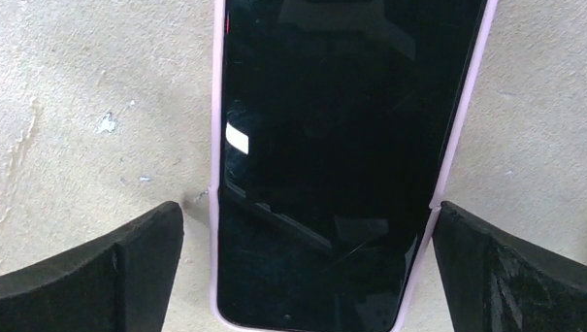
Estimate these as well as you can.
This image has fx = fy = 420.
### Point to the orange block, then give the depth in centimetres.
No orange block in view

### What depth would a depth sensor at the camera report for pixel 411,130, in centimetres? Digits only.
13.1

### How far off is pixel 483,240 from whoever took this picture, in centimetres? Digits only.
10.4

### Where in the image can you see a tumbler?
Not in this picture

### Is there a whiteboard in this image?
No

